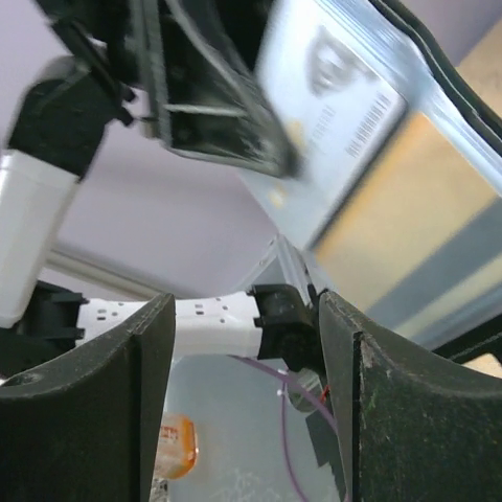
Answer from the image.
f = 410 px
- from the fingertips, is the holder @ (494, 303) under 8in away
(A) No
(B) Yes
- B
